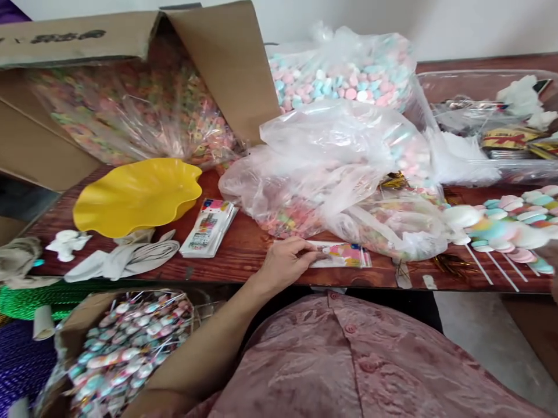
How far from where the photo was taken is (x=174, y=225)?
0.452 metres

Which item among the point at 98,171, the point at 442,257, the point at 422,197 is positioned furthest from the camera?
the point at 98,171

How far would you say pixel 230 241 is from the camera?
1.319 ft

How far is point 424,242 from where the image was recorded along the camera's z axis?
266mm

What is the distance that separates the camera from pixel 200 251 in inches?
14.26

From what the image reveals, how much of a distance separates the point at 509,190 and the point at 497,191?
32 mm

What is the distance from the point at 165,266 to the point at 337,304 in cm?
35.2

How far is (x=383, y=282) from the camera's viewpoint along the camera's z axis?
0.994 ft

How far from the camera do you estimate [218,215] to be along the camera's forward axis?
404mm

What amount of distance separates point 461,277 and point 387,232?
177 millimetres

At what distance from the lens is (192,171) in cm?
45.0

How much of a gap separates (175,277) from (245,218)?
20.2 cm

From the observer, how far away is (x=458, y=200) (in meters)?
0.362

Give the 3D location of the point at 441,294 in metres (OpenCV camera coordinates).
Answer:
(0.711, 0.496, 0.711)

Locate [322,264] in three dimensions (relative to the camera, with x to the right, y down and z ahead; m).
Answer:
(0.083, 0.140, 0.336)

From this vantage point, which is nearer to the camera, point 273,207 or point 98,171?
point 273,207

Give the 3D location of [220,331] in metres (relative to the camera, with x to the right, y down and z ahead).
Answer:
(-0.077, 0.217, 0.252)

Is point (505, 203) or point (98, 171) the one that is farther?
point (98, 171)

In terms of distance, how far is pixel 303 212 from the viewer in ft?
1.257

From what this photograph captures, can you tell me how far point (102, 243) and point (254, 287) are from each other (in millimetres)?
405

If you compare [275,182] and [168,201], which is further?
[168,201]

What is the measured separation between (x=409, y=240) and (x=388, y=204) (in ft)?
0.355

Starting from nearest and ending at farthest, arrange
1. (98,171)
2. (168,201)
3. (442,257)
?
1. (442,257)
2. (168,201)
3. (98,171)
